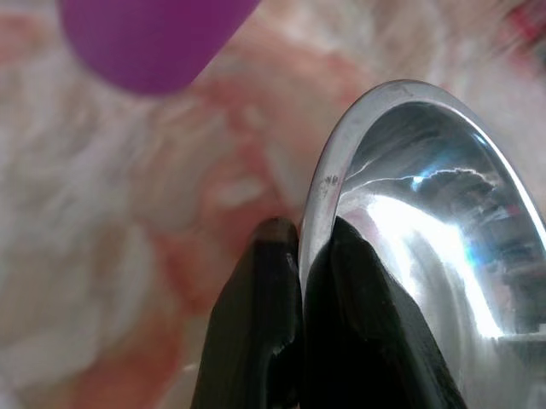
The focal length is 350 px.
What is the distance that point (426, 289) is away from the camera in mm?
165

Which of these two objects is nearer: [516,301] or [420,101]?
[420,101]

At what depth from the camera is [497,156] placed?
0.519ft

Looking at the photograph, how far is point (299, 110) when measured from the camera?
196 millimetres

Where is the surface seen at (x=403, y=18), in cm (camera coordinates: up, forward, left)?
(18.8, 34.5, -12.6)

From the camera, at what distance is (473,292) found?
17.2 centimetres

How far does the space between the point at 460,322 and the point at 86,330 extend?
0.526 ft

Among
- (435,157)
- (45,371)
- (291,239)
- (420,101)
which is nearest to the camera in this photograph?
(291,239)

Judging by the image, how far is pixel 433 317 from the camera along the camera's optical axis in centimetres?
16.3

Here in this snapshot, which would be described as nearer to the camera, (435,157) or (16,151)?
(16,151)

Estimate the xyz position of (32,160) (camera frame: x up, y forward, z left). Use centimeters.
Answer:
(1.5, 11.1, 7.9)

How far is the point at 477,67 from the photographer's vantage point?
43.6 centimetres

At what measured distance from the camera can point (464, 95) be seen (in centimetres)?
36.8

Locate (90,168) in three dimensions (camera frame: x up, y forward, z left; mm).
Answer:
(13, 120, 65)

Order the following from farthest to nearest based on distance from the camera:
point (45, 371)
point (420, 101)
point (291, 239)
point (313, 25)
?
point (313, 25), point (420, 101), point (45, 371), point (291, 239)

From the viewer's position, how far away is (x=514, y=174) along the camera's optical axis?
0.163 metres

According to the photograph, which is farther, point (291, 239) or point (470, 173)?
point (470, 173)

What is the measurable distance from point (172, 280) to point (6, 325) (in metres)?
0.047

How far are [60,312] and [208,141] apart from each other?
8.6cm

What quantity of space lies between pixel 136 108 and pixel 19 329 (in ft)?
0.284

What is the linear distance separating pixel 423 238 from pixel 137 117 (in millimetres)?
140

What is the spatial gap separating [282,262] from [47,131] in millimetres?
100

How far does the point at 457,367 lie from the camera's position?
16.0 cm
